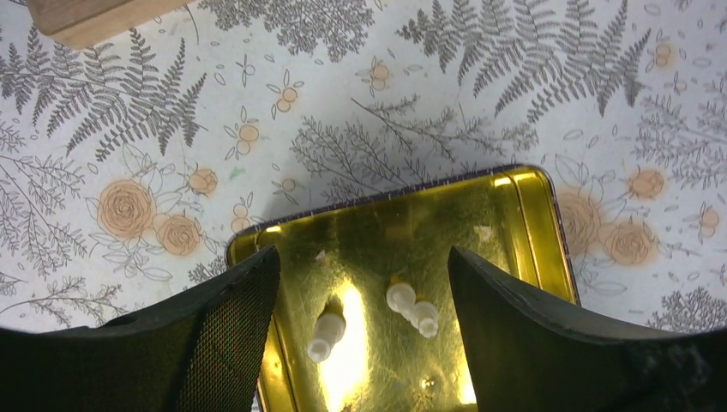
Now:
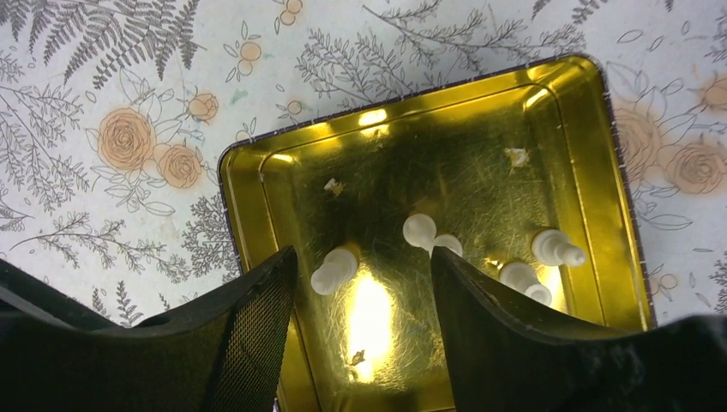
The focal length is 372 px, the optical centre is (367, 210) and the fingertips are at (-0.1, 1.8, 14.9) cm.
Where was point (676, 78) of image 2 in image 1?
[610, 170]
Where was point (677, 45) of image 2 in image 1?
[609, 144]
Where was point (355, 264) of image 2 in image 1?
[343, 326]
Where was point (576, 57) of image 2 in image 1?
[530, 167]
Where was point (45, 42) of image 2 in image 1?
[49, 116]
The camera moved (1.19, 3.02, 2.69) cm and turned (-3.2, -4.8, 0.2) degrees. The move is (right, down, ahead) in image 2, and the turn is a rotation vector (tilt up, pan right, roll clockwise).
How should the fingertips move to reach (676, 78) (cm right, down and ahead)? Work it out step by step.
Same point in image 1: (610, 170)
Lens distortion: small
With the camera's turn undone = (610, 170) rotated by (3.2, 4.8, -0.2) degrees = (659, 145)
Disparity in y = 145 - 78 = 67 px
Pixels from centre = 145 - 210 = -65 px
Depth = (focal length · move down - pixels from centre · move ahead) / disparity = (372 · 3.02 - (-65) · 2.69) / 67 = (1123.44 - (-174.85)) / 67 = 1298.29 / 67 = 19.4 cm
Right of the camera ≈ 16.4 cm
Down from the camera ≈ -7.0 cm
Offset = (right, down, depth) - fingertips = (16.4, -7.0, 19.4) - (-0.1, 1.8, 14.9) = (16.5, -8.8, 4.5) cm
Between the fingers? no
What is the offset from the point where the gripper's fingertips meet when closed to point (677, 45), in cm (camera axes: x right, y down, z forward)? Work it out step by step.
Same point in image 1: (609, 144)
Lens distortion: small
With the camera's turn undone = (609, 144) rotated by (3.2, 4.8, -0.2) degrees = (659, 117)
Disparity in y = 117 - 45 = 72 px
Pixels from centre = 117 - 210 = -93 px
Depth = (focal length · move down - pixels from centre · move ahead) / disparity = (372 · 3.02 - (-93) · 2.69) / 72 = (1123.44 - (-250.17)) / 72 = 1373.61 / 72 = 19.1 cm
Right of the camera ≈ 16.2 cm
Down from the camera ≈ -8.5 cm
Offset = (right, down, depth) - fingertips = (16.2, -8.5, 19.1) - (-0.1, 1.8, 14.9) = (16.3, -10.3, 4.2) cm
Between the fingers? no
